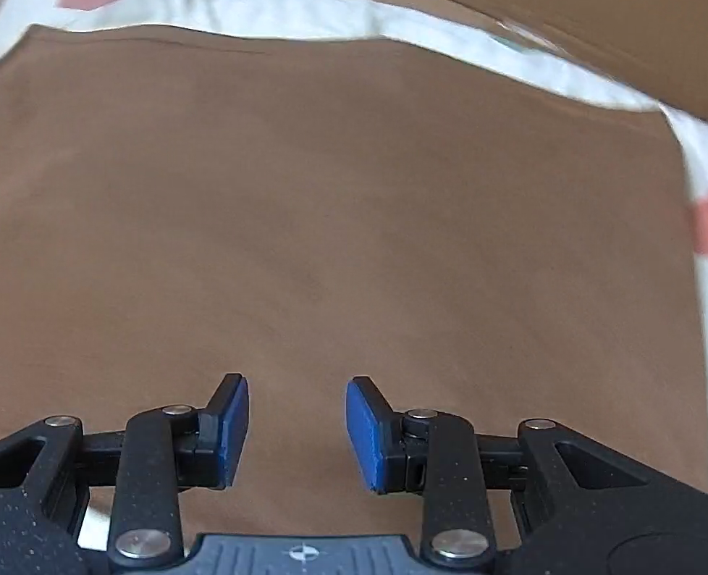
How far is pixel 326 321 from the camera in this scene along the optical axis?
0.247 m

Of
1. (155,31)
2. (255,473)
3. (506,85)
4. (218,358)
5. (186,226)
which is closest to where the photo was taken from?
(255,473)

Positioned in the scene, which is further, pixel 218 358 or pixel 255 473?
pixel 218 358

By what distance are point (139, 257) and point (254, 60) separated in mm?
181

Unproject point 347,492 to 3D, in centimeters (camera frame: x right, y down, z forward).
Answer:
(-0.2, 8.1, 20.3)

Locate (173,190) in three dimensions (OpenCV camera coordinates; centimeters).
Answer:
(-10.5, -5.6, 30.2)

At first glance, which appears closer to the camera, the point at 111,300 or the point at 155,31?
the point at 111,300

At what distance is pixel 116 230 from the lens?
289 mm

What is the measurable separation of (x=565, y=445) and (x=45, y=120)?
16.35 inches

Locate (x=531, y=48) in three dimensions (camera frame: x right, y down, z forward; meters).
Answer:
(0.146, -0.190, 0.390)

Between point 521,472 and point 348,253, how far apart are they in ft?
0.610

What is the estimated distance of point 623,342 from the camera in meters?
0.227

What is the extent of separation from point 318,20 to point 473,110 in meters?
0.170

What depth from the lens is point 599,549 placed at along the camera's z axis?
2.19 inches

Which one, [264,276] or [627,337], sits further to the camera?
[264,276]

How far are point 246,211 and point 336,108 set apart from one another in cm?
9.5

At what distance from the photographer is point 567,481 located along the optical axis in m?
0.072

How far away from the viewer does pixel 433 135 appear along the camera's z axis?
12.11 inches

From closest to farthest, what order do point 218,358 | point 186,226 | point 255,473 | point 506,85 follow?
point 255,473
point 218,358
point 186,226
point 506,85

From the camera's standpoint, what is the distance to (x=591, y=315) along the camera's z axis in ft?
0.776

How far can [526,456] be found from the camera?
8.6cm

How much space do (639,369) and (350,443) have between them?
0.133 meters

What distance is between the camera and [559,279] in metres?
0.248
